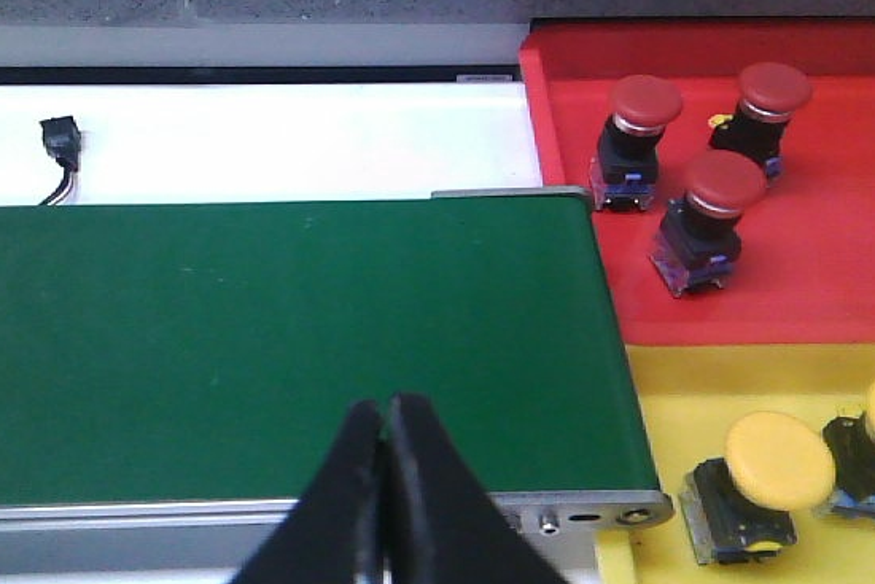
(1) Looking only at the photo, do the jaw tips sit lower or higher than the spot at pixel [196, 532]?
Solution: higher
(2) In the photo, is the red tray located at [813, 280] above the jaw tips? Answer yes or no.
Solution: yes
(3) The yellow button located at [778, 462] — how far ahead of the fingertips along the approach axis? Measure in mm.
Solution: 143 millimeters
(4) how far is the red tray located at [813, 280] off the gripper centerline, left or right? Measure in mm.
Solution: right 228 millimeters
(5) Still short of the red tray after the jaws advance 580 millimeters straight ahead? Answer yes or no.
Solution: no
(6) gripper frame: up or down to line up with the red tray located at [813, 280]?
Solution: down
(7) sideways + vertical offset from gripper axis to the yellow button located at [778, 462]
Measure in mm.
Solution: right 139 millimeters; down 102 millimeters
